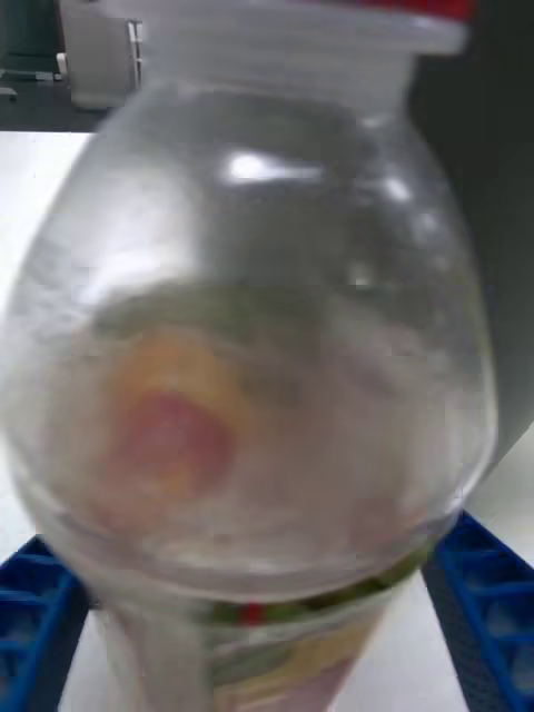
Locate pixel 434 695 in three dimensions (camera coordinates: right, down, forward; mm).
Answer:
(61, 122, 156)

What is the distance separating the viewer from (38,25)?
2887 millimetres

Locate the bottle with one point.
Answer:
[250,357]

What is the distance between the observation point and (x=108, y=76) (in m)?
2.724

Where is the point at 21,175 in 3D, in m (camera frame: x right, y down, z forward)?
(-0.301, -0.226, 0.535)

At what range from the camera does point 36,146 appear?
0.630m

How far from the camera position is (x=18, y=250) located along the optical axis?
1.259 ft

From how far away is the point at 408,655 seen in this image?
0.544 feet

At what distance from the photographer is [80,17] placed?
8.443 feet

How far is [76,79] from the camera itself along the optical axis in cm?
270.1

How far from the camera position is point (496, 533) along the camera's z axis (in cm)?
20.9

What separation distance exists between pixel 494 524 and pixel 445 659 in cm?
7.2
